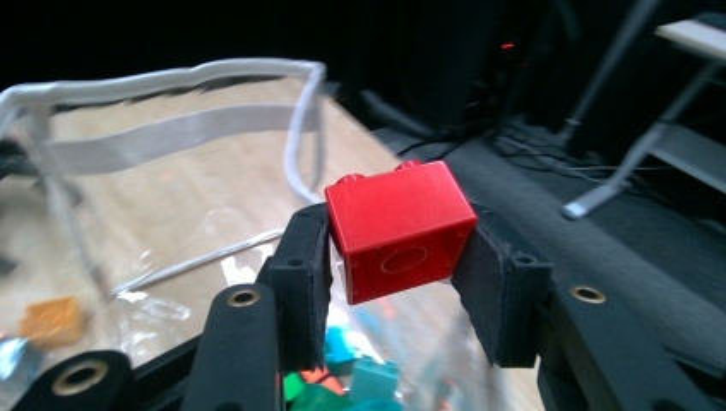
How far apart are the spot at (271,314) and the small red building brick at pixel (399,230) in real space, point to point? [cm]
About 3cm
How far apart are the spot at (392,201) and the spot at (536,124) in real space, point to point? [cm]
About 219cm
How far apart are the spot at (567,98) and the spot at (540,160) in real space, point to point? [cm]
About 37cm
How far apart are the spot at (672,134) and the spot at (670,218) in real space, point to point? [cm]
About 40cm
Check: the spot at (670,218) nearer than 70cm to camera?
No
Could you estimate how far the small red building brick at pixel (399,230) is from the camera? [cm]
About 8cm
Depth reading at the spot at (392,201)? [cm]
About 9cm
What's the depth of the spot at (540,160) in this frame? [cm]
About 179cm
